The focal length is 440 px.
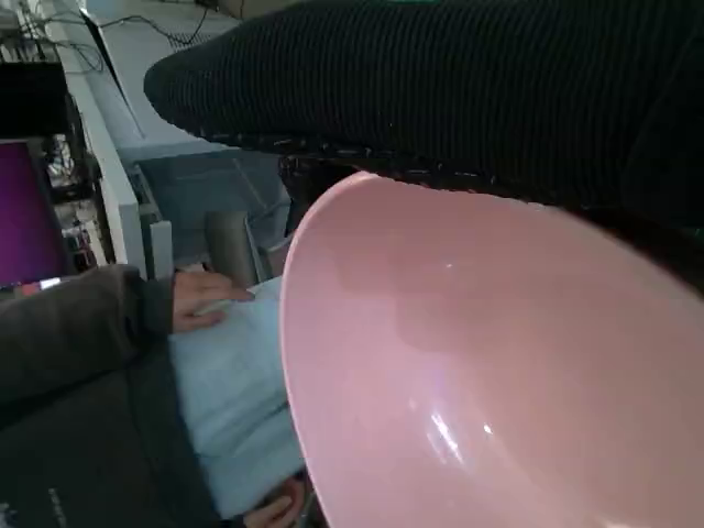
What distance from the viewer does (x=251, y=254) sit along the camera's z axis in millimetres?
1351

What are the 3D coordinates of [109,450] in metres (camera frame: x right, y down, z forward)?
(-0.284, 0.221, 0.517)

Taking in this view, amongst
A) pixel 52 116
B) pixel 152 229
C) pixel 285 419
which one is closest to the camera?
pixel 285 419

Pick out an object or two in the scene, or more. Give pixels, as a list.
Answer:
- dark glove (462, 89)

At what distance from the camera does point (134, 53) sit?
1798 mm

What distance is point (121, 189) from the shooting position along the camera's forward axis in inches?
45.87

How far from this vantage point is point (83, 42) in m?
1.74

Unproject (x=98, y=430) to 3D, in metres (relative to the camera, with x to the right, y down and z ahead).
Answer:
(-0.294, 0.196, 0.513)

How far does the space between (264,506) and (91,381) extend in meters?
0.33

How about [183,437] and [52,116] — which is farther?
[52,116]

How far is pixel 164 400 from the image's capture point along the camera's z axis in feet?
1.81

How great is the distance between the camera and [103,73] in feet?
5.51

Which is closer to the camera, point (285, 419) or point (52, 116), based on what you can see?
point (285, 419)

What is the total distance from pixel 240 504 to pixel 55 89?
1.82m

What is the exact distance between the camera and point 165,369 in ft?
1.84

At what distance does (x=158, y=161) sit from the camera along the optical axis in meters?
1.57

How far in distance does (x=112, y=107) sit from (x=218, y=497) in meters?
1.48

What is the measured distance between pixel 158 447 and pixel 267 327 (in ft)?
0.68
